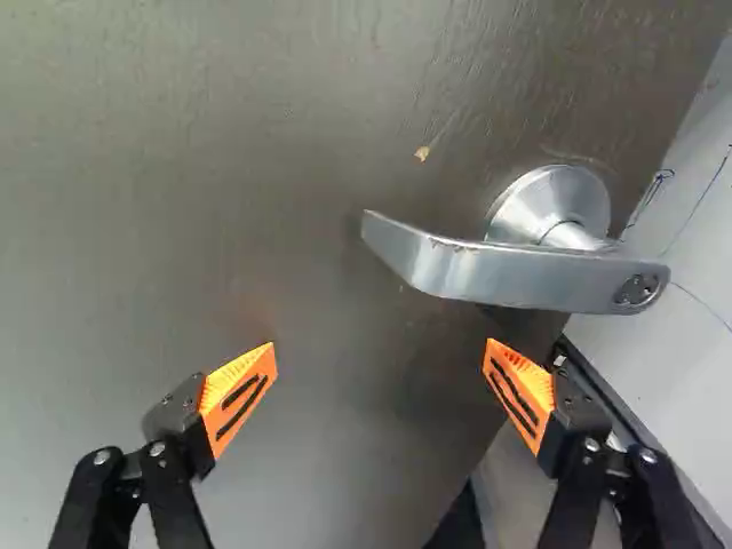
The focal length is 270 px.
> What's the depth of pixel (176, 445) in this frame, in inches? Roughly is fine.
Pixel (176, 445) sits about 4 in away.
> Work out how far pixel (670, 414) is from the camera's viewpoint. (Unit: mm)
Pixel (670, 414) sits about 413 mm away.
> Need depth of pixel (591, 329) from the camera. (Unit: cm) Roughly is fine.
Somewhere near 60 cm.
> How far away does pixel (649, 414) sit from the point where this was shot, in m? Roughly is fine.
Approximately 0.45 m.
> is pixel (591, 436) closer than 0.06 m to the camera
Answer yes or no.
no
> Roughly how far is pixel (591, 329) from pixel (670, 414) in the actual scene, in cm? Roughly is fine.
About 22 cm apart.
